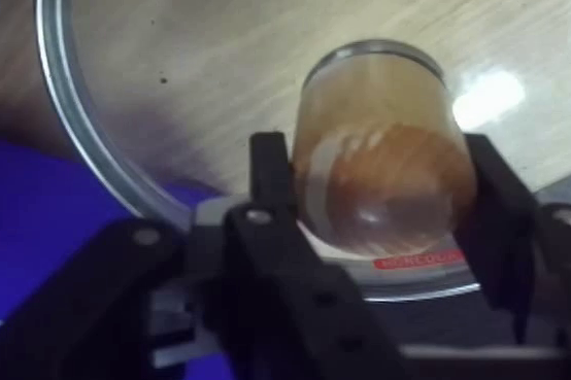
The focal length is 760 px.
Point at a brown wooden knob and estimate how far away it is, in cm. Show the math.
Pixel: (382, 131)
Edge pixels: (293, 161), (464, 136)
Size in the image = sqrt((464 - 293)**2 + (161 - 136)**2) = 173 px
True size ~ 3.5 cm
Depth = focal length * true size / size in the image = 760 * 3.5 / 173 = 15.4 cm
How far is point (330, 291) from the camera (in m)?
0.099
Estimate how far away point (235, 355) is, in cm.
12.2
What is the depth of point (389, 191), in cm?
14.5
